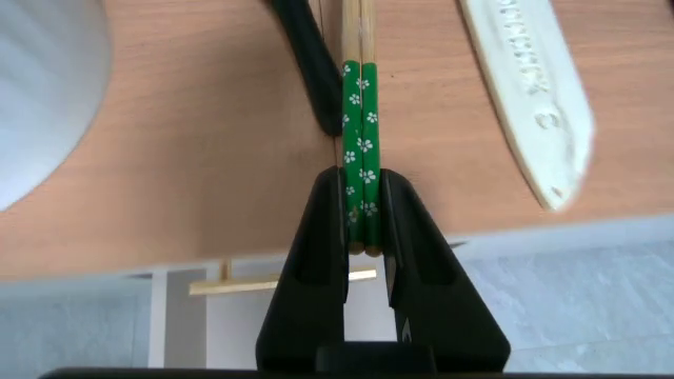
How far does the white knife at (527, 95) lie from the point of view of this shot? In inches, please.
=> 7.8 in
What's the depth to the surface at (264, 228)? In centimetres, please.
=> 18.3 cm
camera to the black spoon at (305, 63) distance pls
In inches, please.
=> 7.8 in
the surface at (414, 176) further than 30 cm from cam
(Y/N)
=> N
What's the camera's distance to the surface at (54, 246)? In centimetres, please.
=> 17.7 cm
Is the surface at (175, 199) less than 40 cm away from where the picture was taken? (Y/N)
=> Y
